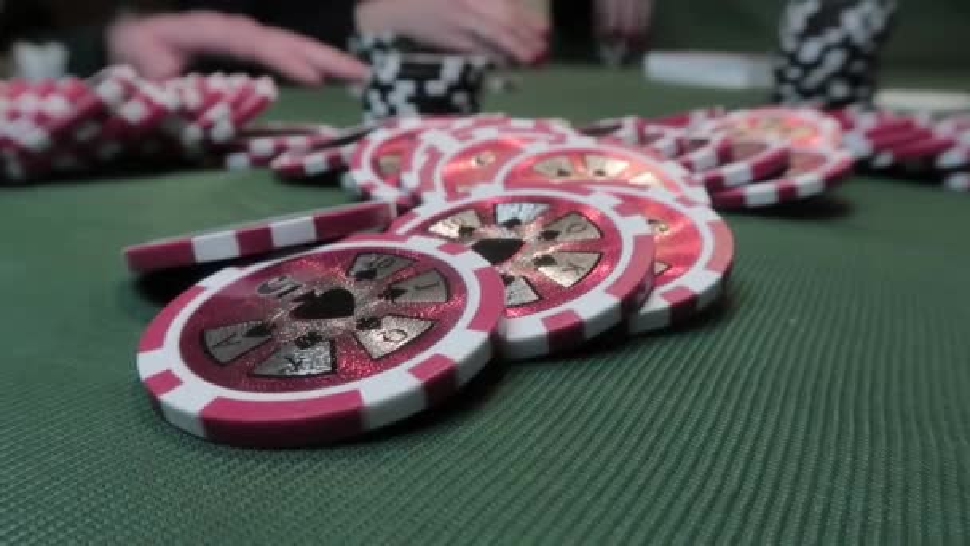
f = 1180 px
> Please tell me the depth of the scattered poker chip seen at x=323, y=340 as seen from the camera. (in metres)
around 0.125m
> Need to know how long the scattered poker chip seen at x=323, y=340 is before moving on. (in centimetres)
around 3.9cm
